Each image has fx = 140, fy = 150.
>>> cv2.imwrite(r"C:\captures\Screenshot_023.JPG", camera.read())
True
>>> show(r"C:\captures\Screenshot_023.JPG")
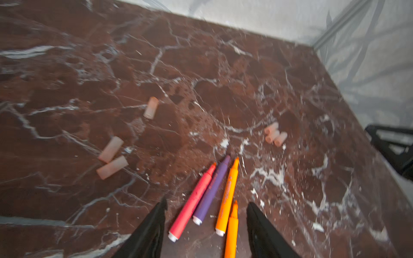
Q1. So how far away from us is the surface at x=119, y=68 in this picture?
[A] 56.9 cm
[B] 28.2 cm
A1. B

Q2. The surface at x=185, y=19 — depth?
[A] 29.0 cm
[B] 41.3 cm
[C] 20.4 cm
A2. B

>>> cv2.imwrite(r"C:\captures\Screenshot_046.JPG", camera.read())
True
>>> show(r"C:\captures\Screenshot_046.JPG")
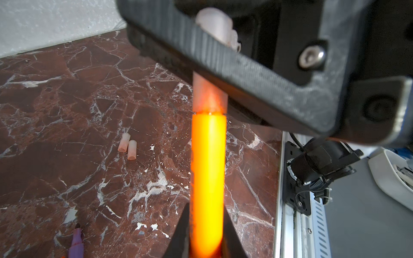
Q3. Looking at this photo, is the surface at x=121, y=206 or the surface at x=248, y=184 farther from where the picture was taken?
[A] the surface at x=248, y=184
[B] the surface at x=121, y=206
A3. A

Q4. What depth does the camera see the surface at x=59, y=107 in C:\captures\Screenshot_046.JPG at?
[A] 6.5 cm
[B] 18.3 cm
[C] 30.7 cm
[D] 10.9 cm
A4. C

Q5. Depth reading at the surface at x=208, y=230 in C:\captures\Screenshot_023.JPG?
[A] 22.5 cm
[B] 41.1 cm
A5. A

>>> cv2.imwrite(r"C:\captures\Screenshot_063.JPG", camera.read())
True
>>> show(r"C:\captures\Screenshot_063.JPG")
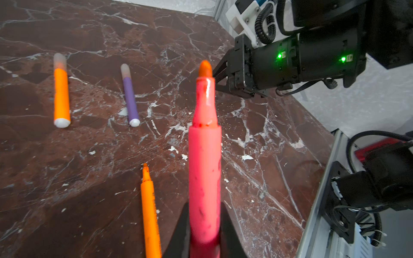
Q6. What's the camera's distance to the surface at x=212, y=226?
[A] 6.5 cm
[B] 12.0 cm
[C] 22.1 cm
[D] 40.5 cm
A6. A

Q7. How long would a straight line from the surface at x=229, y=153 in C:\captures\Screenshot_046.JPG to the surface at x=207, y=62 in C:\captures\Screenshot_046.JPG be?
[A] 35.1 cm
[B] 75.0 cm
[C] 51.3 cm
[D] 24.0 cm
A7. A

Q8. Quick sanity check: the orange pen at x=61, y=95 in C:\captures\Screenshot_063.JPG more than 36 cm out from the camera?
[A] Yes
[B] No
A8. B

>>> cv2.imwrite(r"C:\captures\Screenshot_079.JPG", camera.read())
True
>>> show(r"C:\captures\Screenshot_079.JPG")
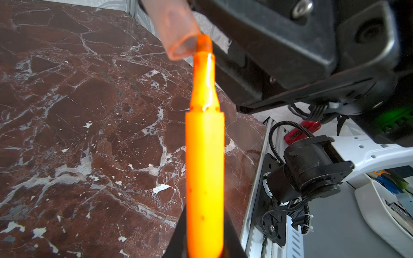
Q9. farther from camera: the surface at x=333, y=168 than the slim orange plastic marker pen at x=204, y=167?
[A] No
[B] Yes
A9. B

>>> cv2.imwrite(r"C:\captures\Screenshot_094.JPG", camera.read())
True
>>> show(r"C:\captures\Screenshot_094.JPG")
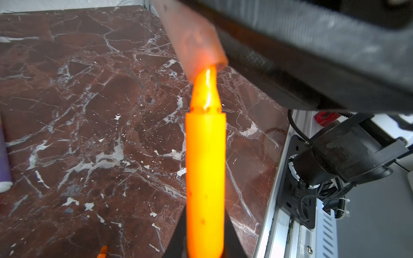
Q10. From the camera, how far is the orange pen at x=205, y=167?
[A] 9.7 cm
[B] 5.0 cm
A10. B

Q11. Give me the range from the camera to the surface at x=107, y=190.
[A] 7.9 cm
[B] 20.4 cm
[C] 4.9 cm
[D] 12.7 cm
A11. B

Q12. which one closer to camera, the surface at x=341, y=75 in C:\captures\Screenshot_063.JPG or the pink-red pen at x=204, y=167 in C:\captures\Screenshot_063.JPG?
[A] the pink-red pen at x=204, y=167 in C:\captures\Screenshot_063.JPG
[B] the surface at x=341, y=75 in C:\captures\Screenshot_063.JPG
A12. A

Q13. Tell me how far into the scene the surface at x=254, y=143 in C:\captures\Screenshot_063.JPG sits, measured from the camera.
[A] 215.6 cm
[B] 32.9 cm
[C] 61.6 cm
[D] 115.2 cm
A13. B

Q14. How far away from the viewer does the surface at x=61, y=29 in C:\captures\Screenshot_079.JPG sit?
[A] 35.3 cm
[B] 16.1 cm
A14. A

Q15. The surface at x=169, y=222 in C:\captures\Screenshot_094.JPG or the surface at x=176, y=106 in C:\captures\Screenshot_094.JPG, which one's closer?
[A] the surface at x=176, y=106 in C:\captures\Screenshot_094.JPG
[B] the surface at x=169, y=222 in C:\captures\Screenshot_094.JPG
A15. B

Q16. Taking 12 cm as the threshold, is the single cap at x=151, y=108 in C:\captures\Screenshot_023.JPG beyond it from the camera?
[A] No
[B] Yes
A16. B

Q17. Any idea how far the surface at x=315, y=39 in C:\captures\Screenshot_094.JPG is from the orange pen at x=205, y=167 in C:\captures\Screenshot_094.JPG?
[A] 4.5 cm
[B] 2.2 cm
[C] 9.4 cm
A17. A

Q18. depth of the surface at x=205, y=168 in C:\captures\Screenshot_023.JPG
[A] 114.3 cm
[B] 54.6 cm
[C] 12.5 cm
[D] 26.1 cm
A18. D

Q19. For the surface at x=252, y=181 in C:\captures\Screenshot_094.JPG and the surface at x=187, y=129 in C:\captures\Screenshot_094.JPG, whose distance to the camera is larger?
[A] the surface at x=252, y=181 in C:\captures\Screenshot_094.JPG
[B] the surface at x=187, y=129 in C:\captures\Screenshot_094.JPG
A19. A

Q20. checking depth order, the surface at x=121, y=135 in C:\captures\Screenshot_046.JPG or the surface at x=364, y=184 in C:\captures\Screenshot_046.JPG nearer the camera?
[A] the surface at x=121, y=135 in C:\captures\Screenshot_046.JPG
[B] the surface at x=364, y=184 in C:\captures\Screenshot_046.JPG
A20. A

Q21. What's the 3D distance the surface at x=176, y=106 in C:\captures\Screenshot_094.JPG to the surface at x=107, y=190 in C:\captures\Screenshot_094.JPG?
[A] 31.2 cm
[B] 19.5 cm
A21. B

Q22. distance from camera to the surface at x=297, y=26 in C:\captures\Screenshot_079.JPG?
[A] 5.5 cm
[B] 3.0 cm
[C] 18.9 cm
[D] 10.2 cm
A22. A

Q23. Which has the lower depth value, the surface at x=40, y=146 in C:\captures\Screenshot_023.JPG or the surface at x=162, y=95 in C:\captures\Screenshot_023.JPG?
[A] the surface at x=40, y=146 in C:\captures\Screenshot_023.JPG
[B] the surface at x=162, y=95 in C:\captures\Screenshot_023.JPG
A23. A

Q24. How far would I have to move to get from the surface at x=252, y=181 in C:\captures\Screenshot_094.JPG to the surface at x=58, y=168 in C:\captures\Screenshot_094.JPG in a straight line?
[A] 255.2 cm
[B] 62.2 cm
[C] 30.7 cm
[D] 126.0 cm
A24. C

